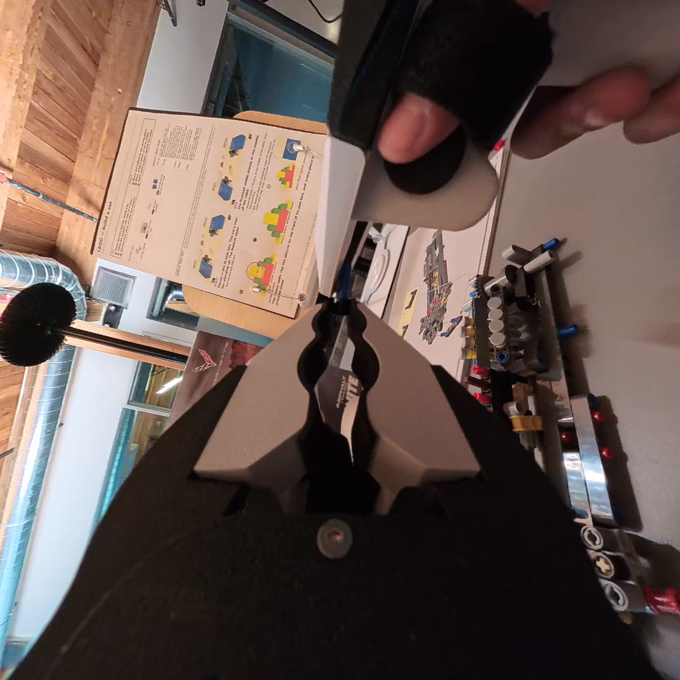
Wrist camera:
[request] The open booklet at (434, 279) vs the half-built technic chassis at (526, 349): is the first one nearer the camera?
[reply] No
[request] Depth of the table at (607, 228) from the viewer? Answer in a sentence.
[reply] In this image, the depth of the table at (607, 228) is roughly 15.7 centimetres.
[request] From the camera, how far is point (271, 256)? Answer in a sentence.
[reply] The image puts point (271, 256) at a depth of 45.6 centimetres.
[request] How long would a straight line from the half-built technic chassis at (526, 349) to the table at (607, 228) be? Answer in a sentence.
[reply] The distance of the half-built technic chassis at (526, 349) from the table at (607, 228) is about 7.8 centimetres.
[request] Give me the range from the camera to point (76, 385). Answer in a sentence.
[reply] From where the picture was taken, point (76, 385) is about 339.3 centimetres away.
